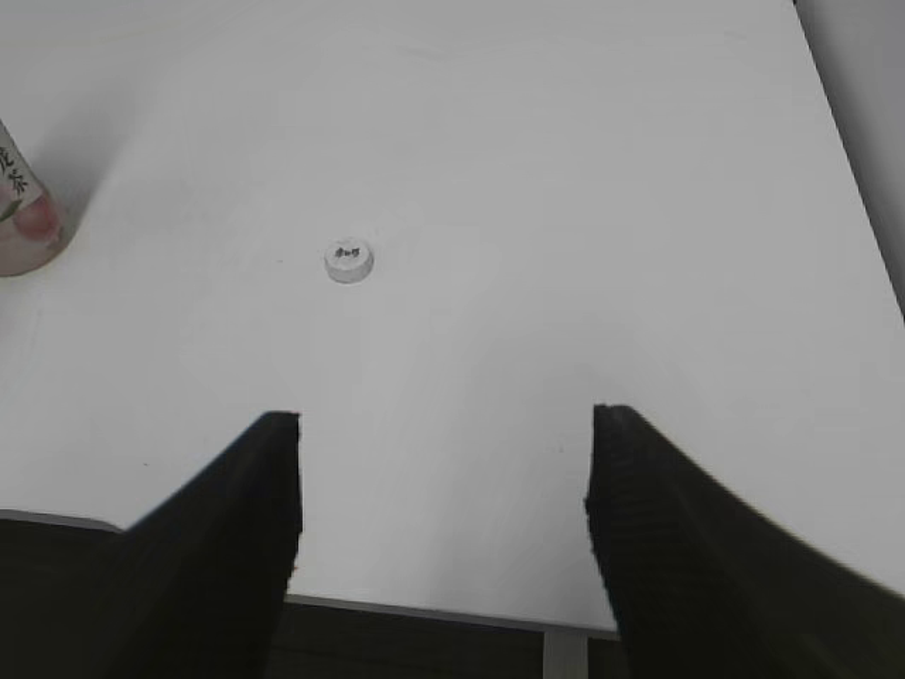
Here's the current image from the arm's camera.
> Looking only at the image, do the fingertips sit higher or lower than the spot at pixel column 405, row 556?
Higher
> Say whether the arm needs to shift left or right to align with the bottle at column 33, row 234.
Left
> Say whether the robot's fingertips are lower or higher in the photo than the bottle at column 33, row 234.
Lower
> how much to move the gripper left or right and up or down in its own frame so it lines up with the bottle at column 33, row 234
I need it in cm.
Left: 26 cm / down: 6 cm
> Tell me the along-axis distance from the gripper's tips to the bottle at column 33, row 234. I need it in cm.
Approximately 33 cm
